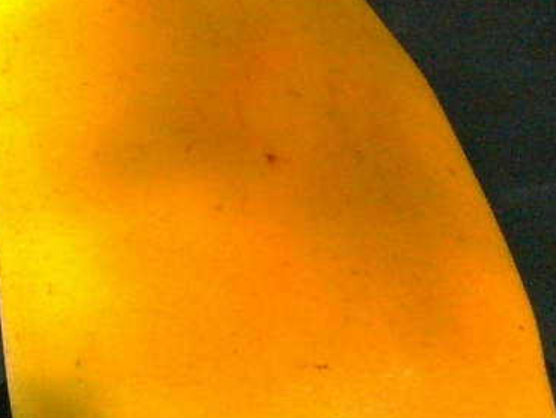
Which is closer: the point at 504,107, the point at 184,109? Answer in a sentence.
The point at 504,107 and the point at 184,109 differ in depth, and the closer of them is the point at 184,109.
How far is the point at 219,133 from me, looking through this camera? Answer in a sentence.
The camera depth at the point at 219,133 is 6.3cm.
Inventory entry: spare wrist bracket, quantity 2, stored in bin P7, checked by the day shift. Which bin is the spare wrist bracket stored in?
The spare wrist bracket is stored in bin P7.
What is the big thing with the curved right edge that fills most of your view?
I can't say for sure what it is, but it's a smooth yellow-orange surface with small dark specks.
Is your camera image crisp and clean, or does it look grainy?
The image looks grainy and a little soft.
Find the distance between the spot at 235,245 and the camera. Answer in a sentence.
The spot at 235,245 is at a depth of 6.2cm.
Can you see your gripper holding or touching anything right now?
No, I can't make out any gripper fingers in view, so I can't see it holding or touching anything.
